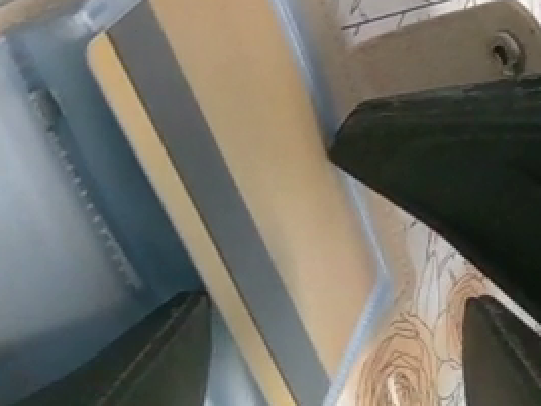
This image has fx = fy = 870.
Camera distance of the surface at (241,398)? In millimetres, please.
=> 161 millimetres
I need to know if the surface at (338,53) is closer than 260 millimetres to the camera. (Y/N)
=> Y
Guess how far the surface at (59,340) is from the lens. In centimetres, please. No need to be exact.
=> 13 centimetres
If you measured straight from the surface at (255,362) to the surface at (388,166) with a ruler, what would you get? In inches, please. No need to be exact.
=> 2 inches
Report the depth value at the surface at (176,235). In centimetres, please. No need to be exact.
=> 14 centimetres
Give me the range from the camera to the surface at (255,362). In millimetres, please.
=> 156 millimetres
